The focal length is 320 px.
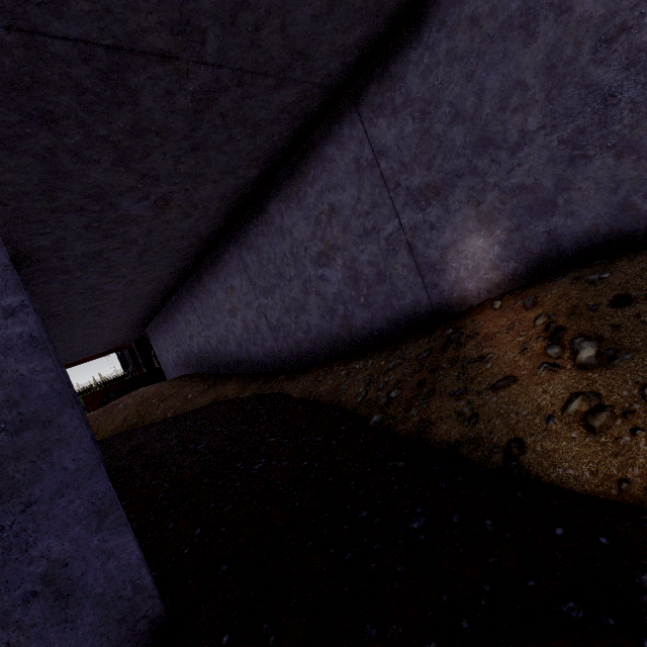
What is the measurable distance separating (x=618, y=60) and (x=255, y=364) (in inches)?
303

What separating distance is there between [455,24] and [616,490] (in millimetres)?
3738

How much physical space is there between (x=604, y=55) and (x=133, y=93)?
367 centimetres

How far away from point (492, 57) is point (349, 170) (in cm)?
187

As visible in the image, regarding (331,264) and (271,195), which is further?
(271,195)

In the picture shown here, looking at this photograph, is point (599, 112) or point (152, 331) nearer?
point (599, 112)

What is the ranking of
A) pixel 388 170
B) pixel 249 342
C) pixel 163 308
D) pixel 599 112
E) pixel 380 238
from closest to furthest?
pixel 599 112
pixel 388 170
pixel 380 238
pixel 249 342
pixel 163 308

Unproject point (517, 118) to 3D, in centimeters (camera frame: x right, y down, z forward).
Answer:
(168, -178, 281)

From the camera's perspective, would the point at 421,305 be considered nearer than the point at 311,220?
Yes

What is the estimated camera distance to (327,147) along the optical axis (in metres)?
4.40

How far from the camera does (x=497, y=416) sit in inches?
80.6

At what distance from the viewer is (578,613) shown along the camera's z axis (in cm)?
104

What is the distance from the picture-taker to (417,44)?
3.20 meters

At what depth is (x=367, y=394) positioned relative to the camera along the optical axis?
371 cm

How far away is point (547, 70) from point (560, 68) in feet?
0.29

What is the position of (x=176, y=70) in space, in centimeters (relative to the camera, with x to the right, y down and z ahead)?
(-123, -212, 271)

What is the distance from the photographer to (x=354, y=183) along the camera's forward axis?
427 cm

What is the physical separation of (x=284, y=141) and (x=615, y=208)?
3745 mm

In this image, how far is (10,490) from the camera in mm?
1396

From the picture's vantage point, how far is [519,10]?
2.58m

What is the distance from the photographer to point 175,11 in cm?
226

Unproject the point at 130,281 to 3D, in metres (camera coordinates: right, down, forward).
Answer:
(-4.66, -1.01, 7.82)

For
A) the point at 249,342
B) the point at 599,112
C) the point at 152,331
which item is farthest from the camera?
the point at 152,331
